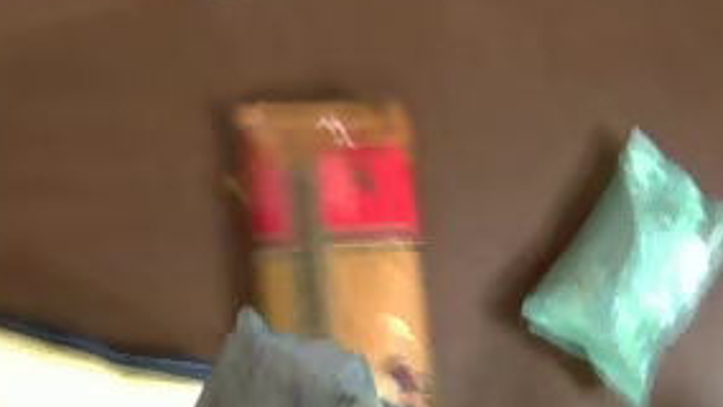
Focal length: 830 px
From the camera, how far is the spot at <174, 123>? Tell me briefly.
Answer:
I'd estimate 443 mm.
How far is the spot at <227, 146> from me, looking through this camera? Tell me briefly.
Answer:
449 mm from the camera.
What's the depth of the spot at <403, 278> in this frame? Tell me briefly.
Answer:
Looks like 432 mm.
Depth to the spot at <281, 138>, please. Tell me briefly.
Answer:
The depth is 429 mm.
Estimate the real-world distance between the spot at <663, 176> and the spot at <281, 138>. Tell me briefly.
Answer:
Looks like 225 mm.
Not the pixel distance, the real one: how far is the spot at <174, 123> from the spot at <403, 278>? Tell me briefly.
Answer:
About 148 mm apart.
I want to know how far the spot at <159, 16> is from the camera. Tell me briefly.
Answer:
It's about 449 mm away.
